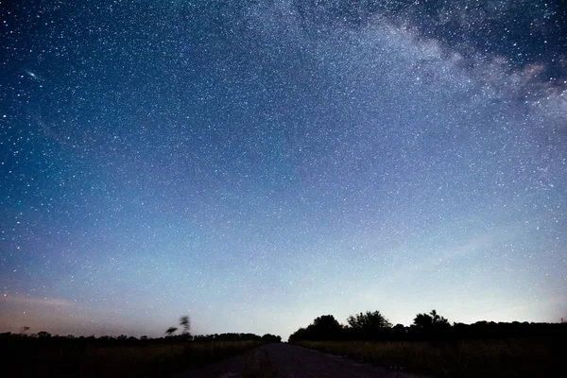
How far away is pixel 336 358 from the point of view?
21656mm

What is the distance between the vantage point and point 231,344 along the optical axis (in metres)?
38.7

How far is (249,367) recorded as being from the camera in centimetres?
716

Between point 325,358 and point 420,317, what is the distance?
58.5m

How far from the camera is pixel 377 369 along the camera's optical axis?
1357cm

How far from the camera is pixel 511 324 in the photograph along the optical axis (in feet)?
199

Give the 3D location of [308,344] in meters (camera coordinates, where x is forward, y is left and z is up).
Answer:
(58.16, -4.98, -30.91)

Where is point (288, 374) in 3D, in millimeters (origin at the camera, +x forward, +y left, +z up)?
(11703, -208, -7431)

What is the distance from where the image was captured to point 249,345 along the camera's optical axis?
49719mm

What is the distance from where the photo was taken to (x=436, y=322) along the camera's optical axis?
2136 inches

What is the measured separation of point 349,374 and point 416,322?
221 feet

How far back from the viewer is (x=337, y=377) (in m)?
10.9

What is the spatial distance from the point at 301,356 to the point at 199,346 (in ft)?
27.4

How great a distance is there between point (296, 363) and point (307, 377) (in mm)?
7567

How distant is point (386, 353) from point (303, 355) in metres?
9.78

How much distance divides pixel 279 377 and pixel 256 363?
12.9ft

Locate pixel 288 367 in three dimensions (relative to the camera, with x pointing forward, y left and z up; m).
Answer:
(15.15, -0.27, -9.23)

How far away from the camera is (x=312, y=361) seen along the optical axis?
19.0 metres
